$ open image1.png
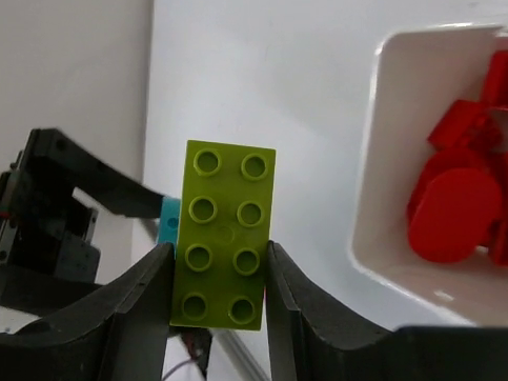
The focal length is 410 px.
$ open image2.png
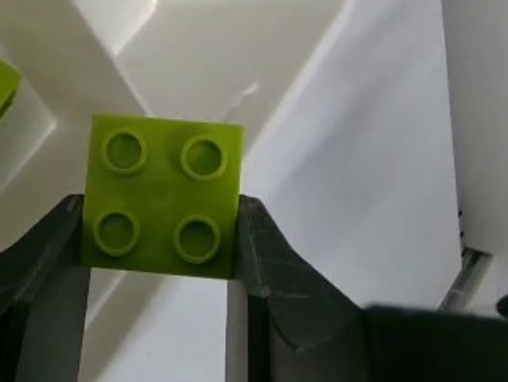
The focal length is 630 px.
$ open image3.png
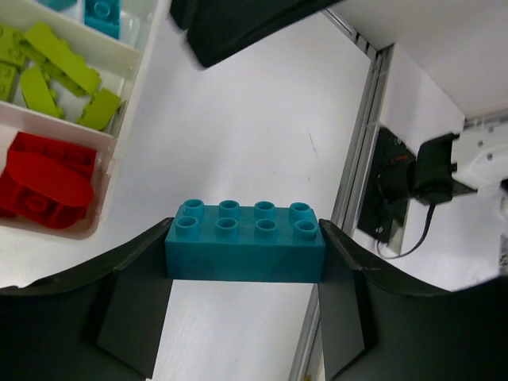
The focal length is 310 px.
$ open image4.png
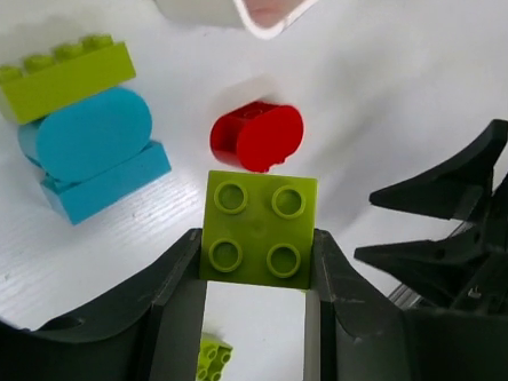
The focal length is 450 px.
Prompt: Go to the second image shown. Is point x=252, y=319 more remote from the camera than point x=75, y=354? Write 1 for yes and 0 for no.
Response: 0

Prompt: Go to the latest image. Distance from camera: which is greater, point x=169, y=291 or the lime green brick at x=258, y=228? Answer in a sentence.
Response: Comparing the lime green brick at x=258, y=228 and point x=169, y=291, the more distant object is the lime green brick at x=258, y=228.

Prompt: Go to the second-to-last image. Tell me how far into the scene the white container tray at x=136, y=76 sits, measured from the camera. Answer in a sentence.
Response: From the look of it, the white container tray at x=136, y=76 is 0.257 metres from the camera.

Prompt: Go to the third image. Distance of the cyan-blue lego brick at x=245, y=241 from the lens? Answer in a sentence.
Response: The cyan-blue lego brick at x=245, y=241 appears at a camera distance of 0.123 metres.

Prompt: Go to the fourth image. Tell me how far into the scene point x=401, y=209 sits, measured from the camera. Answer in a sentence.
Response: From where the picture was taken, point x=401, y=209 is about 0.370 metres away.

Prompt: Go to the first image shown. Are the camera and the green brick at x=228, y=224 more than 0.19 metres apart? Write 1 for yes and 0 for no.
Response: 0

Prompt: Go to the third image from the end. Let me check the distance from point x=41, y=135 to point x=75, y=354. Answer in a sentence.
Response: Going straight from point x=41, y=135 to point x=75, y=354 covers 0.139 metres.

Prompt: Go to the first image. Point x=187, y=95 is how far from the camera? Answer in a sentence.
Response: Measured from the camera, point x=187, y=95 is 0.650 metres away.

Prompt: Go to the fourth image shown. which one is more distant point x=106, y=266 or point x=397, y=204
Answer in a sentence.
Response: When point x=106, y=266 and point x=397, y=204 are compared by camera distance, the farther is point x=397, y=204.

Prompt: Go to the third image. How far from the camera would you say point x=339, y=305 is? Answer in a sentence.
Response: In camera coordinates, point x=339, y=305 has a depth of 0.094 metres.

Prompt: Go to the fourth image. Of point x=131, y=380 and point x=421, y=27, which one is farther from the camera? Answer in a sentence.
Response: Between point x=421, y=27 and point x=131, y=380, the greater distance from the camera belongs to point x=421, y=27.

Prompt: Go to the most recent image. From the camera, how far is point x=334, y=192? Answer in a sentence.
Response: From the lens, point x=334, y=192 is about 0.423 metres away.

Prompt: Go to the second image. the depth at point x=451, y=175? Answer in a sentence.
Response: Point x=451, y=175 sits 0.633 metres from the camera.

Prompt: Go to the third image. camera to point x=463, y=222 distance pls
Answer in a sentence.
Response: The distance from the camera to point x=463, y=222 is 0.678 metres.

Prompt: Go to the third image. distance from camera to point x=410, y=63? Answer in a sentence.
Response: The camera is separated from point x=410, y=63 by 0.624 metres.

